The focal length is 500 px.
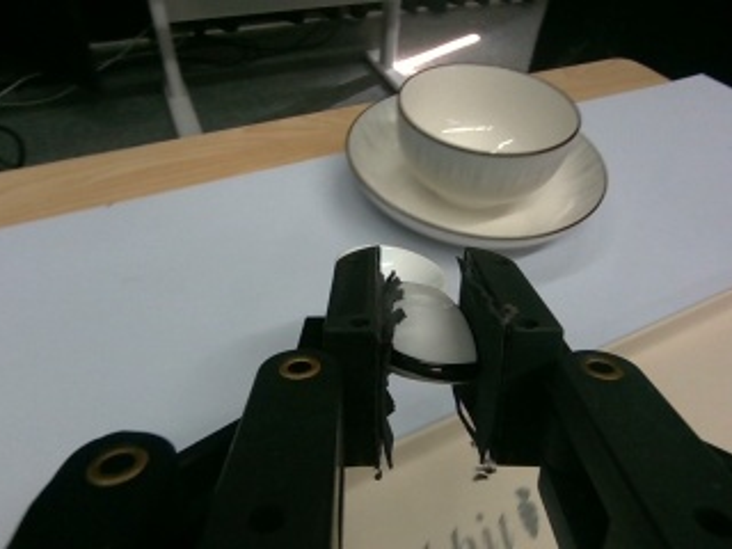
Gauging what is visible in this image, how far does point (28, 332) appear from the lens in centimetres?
26.5

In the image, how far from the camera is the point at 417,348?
0.092 metres

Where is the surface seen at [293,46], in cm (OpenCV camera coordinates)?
(-29.0, -91.8, 200.3)

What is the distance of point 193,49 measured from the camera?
6.379 feet

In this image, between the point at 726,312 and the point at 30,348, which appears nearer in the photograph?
the point at 30,348

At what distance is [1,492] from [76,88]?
1869 mm

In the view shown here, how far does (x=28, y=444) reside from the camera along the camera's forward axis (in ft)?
0.735

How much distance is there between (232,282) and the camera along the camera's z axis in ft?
0.970

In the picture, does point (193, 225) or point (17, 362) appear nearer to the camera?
point (17, 362)

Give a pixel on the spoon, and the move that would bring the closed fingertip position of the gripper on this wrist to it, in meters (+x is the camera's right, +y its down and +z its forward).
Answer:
(424, 332), offset (-0.001, 0.004, -0.018)

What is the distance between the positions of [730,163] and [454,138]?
255mm

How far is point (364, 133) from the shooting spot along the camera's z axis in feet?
1.191

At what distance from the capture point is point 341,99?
1.739 meters

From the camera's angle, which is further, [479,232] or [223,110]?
[223,110]

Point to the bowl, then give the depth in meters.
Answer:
(486, 126), 0.357 meters

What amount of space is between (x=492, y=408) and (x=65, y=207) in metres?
0.374

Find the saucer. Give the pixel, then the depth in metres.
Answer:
(552,207), 0.334 metres

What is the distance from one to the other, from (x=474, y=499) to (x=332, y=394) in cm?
17.5

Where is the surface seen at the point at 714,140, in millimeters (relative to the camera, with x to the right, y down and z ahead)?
(315, -121, 439)

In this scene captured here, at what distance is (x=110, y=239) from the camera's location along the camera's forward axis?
12.41 inches
